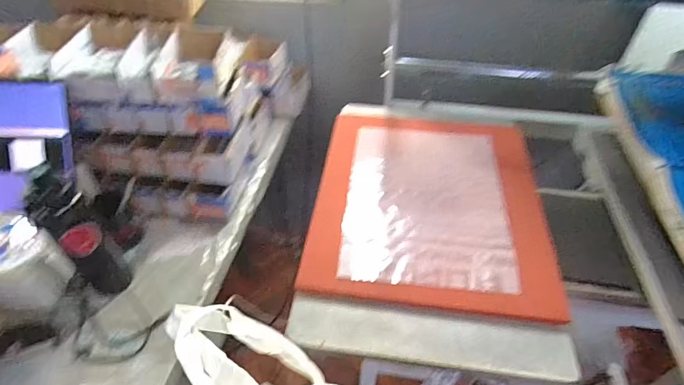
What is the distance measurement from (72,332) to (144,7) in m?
0.807

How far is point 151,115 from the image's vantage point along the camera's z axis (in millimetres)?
794

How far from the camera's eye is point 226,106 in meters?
0.787

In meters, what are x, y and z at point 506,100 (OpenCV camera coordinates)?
(0.465, -0.259, 1.123)

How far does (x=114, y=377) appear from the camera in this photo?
64.4cm

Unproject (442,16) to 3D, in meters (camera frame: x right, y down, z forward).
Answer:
(0.257, -0.451, 1.020)

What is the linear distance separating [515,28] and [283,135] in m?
0.663

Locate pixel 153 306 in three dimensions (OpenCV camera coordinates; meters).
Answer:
(-0.344, 0.207, 0.723)

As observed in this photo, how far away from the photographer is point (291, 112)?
1157 millimetres

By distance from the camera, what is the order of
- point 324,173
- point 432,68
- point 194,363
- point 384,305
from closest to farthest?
point 194,363
point 384,305
point 324,173
point 432,68

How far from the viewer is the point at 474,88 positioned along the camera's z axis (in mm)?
1132

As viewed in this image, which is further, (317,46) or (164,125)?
(317,46)

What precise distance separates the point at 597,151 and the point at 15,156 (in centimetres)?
117.5

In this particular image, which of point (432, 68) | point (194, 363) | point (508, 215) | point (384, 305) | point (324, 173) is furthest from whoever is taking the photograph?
point (432, 68)

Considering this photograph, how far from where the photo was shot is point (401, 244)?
0.667 m

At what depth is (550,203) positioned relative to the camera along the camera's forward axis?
1015 mm

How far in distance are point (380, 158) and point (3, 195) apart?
0.732 meters

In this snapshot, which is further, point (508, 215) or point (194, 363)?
point (508, 215)

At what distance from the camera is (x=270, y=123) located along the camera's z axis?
1114 millimetres

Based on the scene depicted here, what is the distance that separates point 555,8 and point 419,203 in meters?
0.591

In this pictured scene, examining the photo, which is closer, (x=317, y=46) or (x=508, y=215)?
(x=508, y=215)

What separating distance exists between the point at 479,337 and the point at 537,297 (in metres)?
0.111

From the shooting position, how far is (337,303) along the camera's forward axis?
60.1 cm
